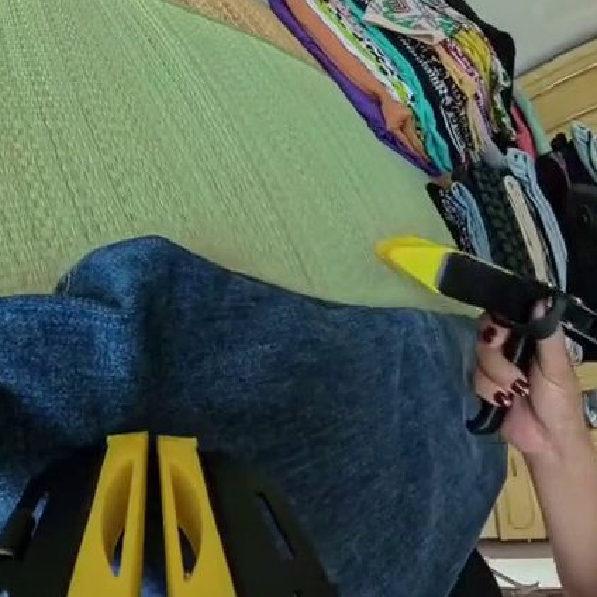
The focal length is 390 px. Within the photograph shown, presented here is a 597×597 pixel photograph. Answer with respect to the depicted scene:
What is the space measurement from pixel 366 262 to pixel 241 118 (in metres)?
0.252

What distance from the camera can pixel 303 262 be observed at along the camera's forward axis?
0.469 meters

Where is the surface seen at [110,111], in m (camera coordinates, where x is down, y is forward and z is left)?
(-0.194, 0.354, 0.159)

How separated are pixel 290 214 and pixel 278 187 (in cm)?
3.9

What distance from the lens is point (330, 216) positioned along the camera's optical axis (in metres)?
0.570

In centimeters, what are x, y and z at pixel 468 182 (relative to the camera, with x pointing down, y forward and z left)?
(-30.4, 98.3, -42.2)

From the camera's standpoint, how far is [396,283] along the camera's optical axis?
0.623m

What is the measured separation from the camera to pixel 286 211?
1.618 feet

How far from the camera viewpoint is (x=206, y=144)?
44.2cm

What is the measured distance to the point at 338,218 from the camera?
0.586 meters

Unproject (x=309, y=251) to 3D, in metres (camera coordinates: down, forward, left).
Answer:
(-0.055, 0.489, -0.014)

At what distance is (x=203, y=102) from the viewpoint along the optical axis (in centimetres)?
49.0

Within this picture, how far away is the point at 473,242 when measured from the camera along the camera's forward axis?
0.976m

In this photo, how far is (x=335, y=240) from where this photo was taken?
0.550m
